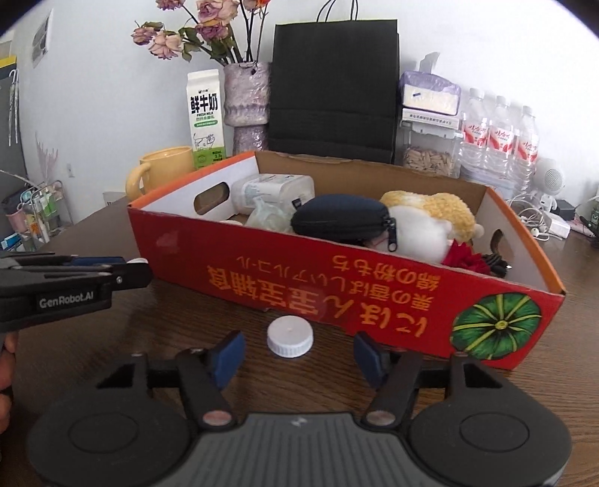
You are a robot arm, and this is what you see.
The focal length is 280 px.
Question: How far is it from the plush toy at [429, 221] over to the seed jar at [427, 159]?
1: 325 mm 2: 569 mm
Answer: 1

Question: distance camera the plush toy at [429, 221]
1: 94 mm 2: 366 mm 3: 185 mm
Answer: 3

Question: Could you estimate how far the seed jar at [427, 159] is from the camera?
1: 268 mm 2: 434 mm
Answer: 2

Question: Camera-to-dark zip pouch at [339, 219] range?
1: 182 mm 2: 381 mm
Answer: 1

Question: Of pixel [289, 278] and pixel [474, 380], which one is farther from the camera?
1: pixel [289, 278] 2: pixel [474, 380]
Answer: 1

